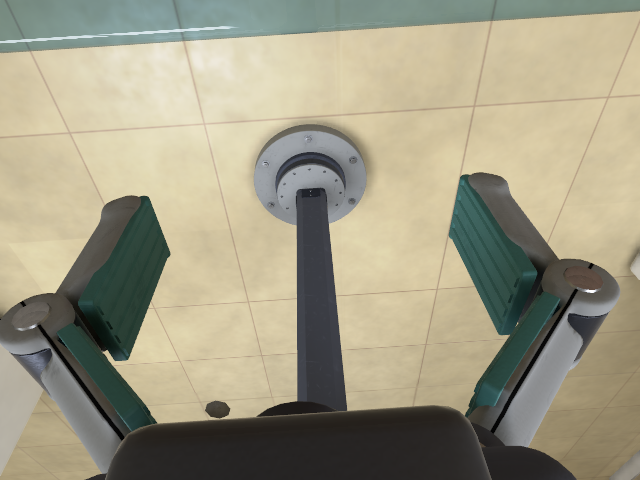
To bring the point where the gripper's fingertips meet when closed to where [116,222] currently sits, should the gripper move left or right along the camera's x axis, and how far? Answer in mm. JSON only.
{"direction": "left", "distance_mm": 53}

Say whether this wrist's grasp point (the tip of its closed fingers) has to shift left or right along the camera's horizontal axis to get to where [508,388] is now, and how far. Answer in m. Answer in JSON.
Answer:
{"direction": "right", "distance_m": 0.038}

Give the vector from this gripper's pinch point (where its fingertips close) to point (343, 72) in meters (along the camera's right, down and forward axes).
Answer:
(0.069, -0.455, 1.002)

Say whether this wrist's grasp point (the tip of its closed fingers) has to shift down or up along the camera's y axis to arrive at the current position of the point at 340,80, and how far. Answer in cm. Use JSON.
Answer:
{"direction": "up", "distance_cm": 43.8}

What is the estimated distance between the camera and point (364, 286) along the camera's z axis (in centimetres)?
171.2

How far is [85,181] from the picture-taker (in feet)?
4.348

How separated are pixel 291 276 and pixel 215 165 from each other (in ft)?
1.836

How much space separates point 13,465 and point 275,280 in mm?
2456

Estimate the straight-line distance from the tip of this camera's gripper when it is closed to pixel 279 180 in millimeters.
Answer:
1121

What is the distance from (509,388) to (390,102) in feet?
3.993

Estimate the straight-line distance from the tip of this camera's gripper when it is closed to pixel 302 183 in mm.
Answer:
1115

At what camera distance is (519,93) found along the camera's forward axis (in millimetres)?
1200

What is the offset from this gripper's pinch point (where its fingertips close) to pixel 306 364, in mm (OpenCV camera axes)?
(-22, 248, 655)

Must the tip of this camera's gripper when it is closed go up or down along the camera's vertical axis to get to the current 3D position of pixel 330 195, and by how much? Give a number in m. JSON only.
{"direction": "up", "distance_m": 0.129}

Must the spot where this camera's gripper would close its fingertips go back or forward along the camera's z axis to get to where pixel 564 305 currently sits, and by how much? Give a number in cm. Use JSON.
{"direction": "back", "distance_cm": 4.8}

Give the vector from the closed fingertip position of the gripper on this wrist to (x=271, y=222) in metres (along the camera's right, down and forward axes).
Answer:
(-0.169, -0.054, 1.333)

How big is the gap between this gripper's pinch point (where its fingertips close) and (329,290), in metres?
0.812

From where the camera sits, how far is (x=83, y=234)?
1466 millimetres

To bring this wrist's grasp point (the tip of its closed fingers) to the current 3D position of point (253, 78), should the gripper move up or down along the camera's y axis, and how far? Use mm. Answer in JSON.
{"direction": "up", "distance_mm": 438}

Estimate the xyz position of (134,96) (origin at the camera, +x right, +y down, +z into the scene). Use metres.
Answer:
(-0.521, -0.403, 1.155)
